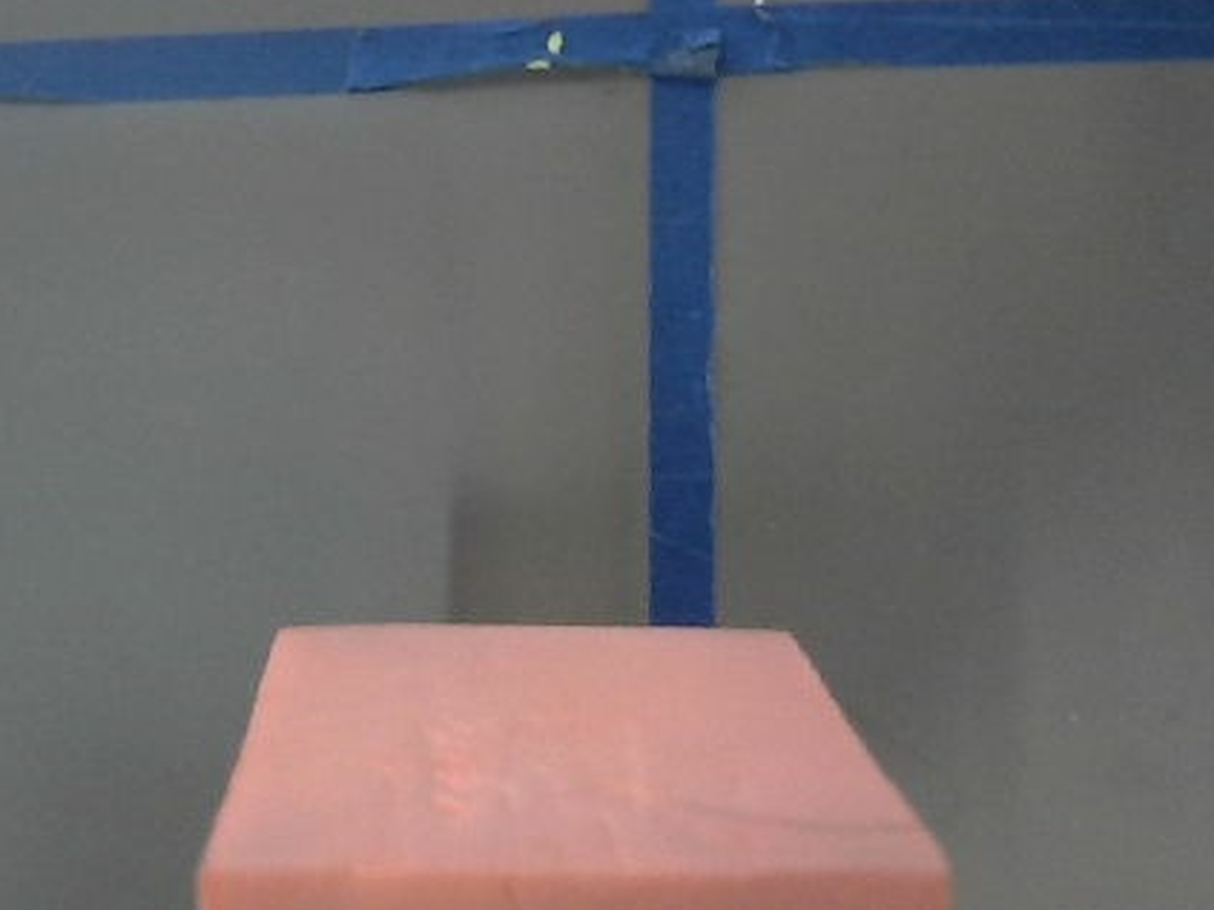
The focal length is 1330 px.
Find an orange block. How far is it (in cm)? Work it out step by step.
Pixel: (566, 876)
Opposite edges: (199, 879), (948, 879)
Apparent size = 948 - 199 = 749 px
True size ≈ 5.9 cm
Depth = focal length · true size / apparent size = 1330 · 5.9 / 749 = 10.5 cm
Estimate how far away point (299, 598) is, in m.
0.212
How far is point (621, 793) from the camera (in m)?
0.117
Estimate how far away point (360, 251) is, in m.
0.207
